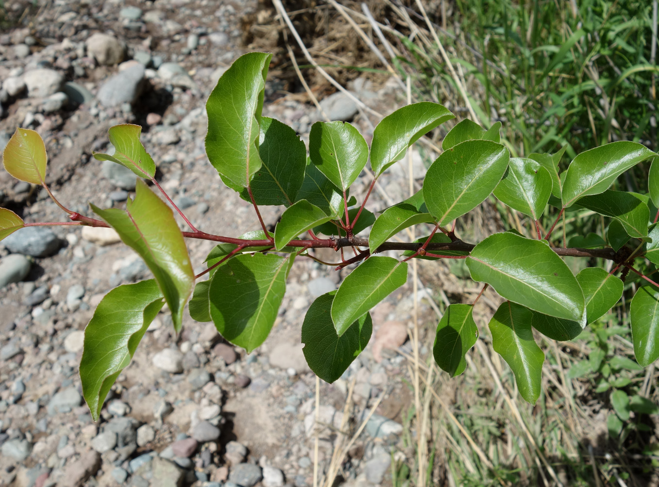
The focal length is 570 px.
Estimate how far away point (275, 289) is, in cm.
28.6
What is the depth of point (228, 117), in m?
0.310
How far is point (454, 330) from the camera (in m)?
0.326
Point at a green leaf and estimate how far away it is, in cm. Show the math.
Position in the image: (156, 245)
Opposite edges: (138, 179), (180, 328)
Span in the image = √((180 − 138)² + (328 − 179)²) = 155 px
True span ≈ 7.0 cm
Depth = focal length × true span / span in the image = 570 × 7.0 / 155 = 25.7 cm
